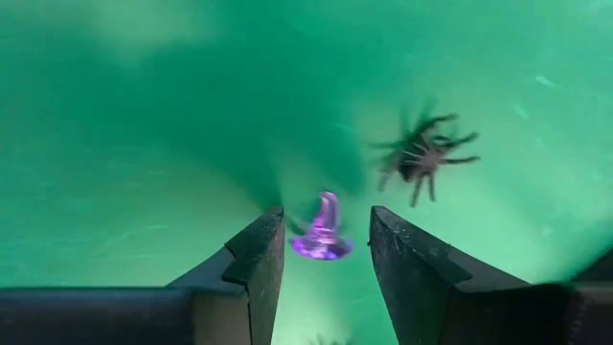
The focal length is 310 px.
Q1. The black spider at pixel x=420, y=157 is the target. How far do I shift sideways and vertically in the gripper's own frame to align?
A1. right 0.030 m and up 0.022 m

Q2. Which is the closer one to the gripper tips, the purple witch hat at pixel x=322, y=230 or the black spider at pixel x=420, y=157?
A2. purple witch hat

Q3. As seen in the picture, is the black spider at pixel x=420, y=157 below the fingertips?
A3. no

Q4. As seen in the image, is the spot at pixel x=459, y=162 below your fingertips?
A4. no

